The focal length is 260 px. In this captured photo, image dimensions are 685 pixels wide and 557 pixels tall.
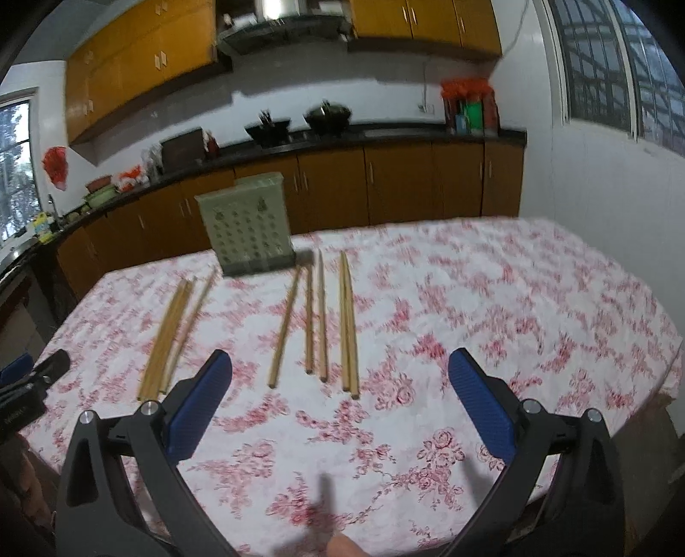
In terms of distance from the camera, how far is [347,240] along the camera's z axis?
494 millimetres

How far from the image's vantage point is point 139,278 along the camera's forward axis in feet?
1.51

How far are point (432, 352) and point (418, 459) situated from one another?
114 millimetres

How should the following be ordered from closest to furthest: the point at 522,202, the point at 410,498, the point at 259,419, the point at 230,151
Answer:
1. the point at 410,498
2. the point at 259,419
3. the point at 522,202
4. the point at 230,151

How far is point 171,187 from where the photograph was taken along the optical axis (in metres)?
1.35

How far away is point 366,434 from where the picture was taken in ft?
0.61

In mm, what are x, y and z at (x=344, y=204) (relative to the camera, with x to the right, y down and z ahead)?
(23, -453, 1541)

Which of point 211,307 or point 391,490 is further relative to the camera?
point 211,307

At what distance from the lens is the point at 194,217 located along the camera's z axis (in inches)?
58.31

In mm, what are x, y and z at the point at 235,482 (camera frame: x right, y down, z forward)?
(-83, 161, 150)

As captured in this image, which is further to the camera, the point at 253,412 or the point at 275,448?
the point at 253,412

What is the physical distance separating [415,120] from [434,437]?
2180 millimetres

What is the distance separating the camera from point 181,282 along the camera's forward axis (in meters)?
0.42

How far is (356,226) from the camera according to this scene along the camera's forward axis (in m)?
1.63

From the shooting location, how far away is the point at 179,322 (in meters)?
0.33

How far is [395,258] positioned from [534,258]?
26.6 cm

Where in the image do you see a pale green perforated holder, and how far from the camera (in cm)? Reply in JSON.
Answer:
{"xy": [246, 222], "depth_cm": 37.7}

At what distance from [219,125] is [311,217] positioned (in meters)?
1.15
